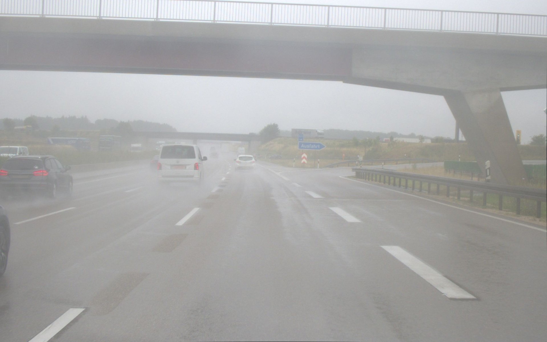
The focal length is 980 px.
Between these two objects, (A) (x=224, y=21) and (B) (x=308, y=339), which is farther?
(A) (x=224, y=21)

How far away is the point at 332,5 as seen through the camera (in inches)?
1668

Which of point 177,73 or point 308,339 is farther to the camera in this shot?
point 177,73

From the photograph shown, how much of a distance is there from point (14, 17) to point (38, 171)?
14.9 metres

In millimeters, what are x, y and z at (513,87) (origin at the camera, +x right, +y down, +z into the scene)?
(10883, -3568, 43911)

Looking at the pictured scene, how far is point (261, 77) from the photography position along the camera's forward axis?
4694 cm

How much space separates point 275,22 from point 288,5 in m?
0.92

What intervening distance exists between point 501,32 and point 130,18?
1615 centimetres

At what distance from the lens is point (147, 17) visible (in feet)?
139

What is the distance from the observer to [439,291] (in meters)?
11.2

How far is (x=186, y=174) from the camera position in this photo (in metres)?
40.8

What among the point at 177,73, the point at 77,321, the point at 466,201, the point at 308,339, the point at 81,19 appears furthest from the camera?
the point at 177,73

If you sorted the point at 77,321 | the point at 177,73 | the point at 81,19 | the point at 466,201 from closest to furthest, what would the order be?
the point at 77,321 → the point at 466,201 → the point at 81,19 → the point at 177,73

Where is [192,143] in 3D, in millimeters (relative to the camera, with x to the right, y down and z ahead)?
(-3307, -990, 40933)

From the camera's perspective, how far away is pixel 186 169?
40.8m

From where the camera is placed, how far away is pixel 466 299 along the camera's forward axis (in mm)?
10621

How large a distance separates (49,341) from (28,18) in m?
36.1

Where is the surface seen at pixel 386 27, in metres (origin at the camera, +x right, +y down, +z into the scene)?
(5.01, -6.07, 42.53)

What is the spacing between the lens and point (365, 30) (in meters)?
42.3

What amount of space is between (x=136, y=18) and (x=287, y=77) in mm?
8238

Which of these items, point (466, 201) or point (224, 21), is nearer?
point (466, 201)

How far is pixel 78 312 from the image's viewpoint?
9.49m

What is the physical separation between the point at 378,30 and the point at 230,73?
7991 mm
